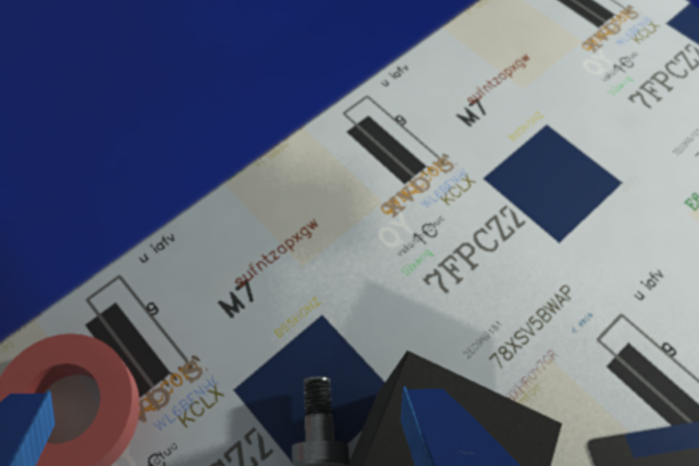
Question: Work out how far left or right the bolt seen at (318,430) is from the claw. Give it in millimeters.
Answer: It's 30 mm right.

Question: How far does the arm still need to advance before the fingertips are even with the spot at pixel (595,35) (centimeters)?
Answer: Around 28.6 cm forward.

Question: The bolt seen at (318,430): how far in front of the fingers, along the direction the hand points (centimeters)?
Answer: 10.7 cm along the approach axis.

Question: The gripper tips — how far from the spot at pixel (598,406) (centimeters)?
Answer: Something like 22.1 cm.

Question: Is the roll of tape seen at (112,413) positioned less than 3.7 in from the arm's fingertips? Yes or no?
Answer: No

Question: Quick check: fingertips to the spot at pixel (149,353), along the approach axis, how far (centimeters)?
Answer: It's 14.5 cm.

